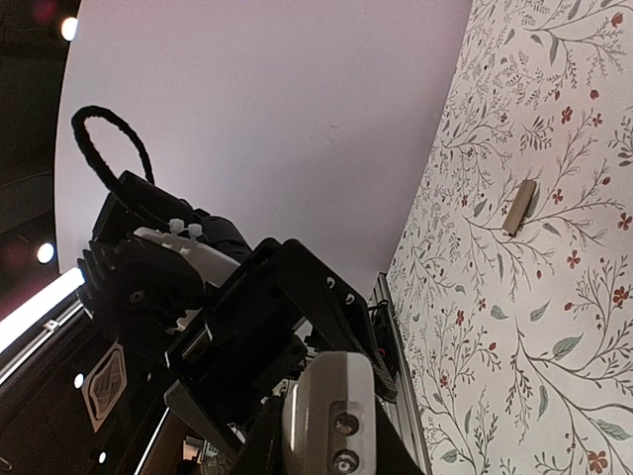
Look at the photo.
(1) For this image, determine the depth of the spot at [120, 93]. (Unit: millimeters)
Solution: approx. 661 mm
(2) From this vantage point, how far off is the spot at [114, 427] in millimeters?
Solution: approx. 3596 mm
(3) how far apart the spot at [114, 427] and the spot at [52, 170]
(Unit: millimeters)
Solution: approx. 3554 mm
